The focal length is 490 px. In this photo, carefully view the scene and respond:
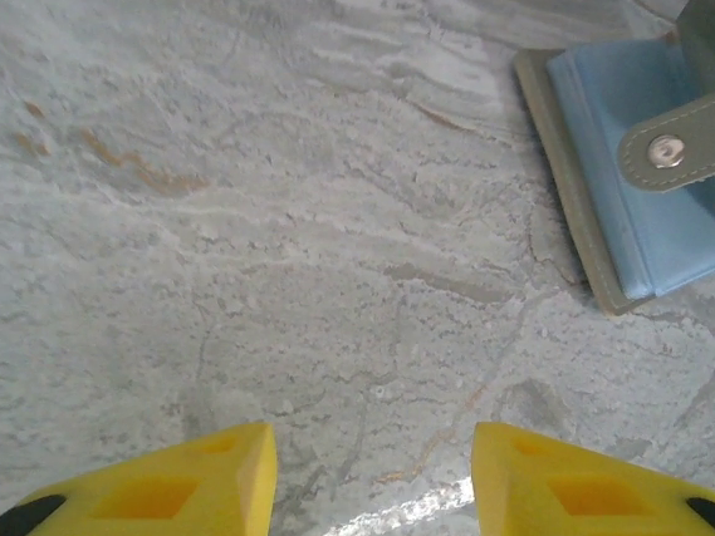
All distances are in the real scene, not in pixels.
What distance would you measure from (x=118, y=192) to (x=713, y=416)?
0.227 m

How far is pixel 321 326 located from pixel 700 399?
15.8 cm

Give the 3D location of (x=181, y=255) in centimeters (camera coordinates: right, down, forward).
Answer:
(-4.7, -0.3, 13.2)

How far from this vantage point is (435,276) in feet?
0.519

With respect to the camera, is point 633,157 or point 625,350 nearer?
point 633,157

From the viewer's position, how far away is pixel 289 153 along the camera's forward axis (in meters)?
0.148

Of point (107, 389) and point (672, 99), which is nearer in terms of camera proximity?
point (107, 389)

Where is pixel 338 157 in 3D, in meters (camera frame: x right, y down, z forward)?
(-0.006, -0.034, 0.153)

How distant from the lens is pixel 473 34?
182 millimetres

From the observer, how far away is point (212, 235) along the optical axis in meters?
0.136

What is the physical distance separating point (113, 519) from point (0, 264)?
0.273 ft

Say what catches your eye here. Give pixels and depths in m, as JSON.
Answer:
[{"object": "card holder", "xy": [644, 202], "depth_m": 0.177}, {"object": "metal snap", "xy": [669, 151], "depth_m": 0.143}, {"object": "grey-tan strap", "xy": [700, 144], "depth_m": 0.141}]

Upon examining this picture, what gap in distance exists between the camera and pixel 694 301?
0.655 ft

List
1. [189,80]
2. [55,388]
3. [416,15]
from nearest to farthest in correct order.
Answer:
[55,388] < [189,80] < [416,15]

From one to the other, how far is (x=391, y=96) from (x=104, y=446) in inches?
5.18

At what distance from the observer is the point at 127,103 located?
0.439 feet

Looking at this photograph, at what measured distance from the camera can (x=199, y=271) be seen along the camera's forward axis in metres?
0.133

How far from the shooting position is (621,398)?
0.177m
